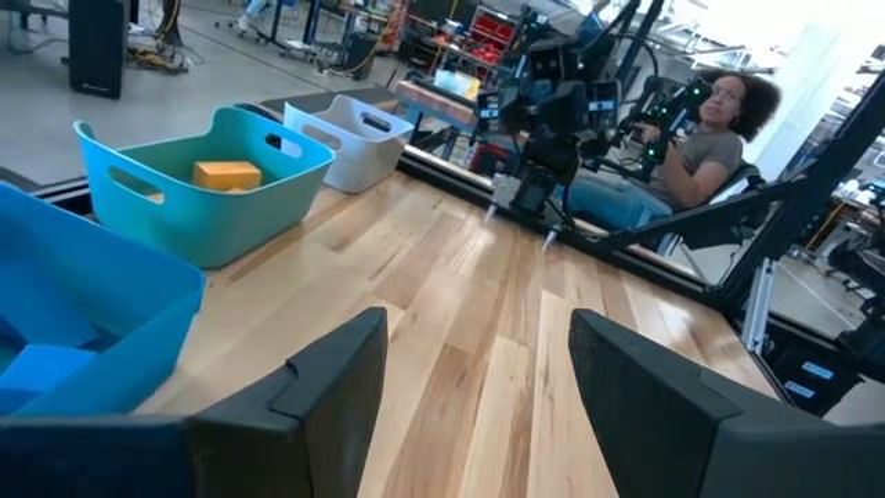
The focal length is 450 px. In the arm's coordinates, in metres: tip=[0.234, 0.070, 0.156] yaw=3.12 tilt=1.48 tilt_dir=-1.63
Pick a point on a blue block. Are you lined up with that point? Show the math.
Blue block: pixel (44, 320)
Where the gripper would land if it went straight down: below the image
Error right in the image ≈ -0.201 m
Error up in the image ≈ 0.125 m
Image right, in the arm's axes = (cos(yaw), sin(yaw)) = (cos(3.12), sin(3.12)) = (-1.000, 0.022)
Image up, in the arm's axes = (-sin(yaw), cos(yaw)) = (-0.022, -1.000)
Move = error right × image right + error up × image up = -0.201 × (-1.000, 0.022) + 0.125 × (-0.022, -1.000) = (0.198, -0.129) m
New position = tip + move = (0.234, 0.070) + (0.198, -0.129) = (0.432, -0.059) m
Distance to move = √(0.198² + (-0.129)²) = 0.236 m
Lined up (within 0.02 m)? 0.236 ≥ 0.02, so no
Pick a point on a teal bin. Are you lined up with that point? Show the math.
Teal bin: pixel (208, 226)
Where the gripper would land if it went straight down: below the image
Error right in the image ≈ -0.157 m
Error up in the image ≈ 0.221 m
Image right, in the arm's axes = (cos(yaw), sin(yaw)) = (cos(3.12), sin(3.12)) = (-1.000, 0.022)
Image up, in the arm's axes = (-sin(yaw), cos(yaw)) = (-0.022, -1.000)
Move = error right × image right + error up × image up = -0.157 × (-1.000, 0.022) + 0.221 × (-0.022, -1.000) = (0.152, -0.224) m
New position = tip + move = (0.234, 0.070) + (0.152, -0.224) = (0.386, -0.154) m
Distance to move = √(0.152² + (-0.224)²) = 0.271 m
Lined up (within 0.02 m)? 0.271 ≥ 0.02, so no
